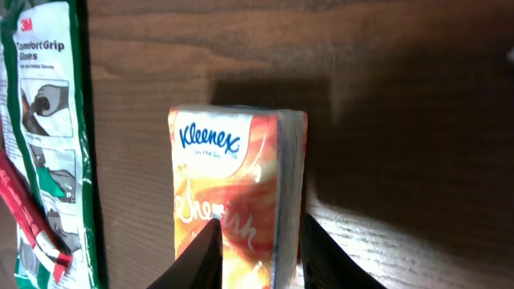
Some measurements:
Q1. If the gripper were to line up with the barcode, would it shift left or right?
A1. Left

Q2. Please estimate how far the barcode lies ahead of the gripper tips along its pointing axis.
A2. 103 mm

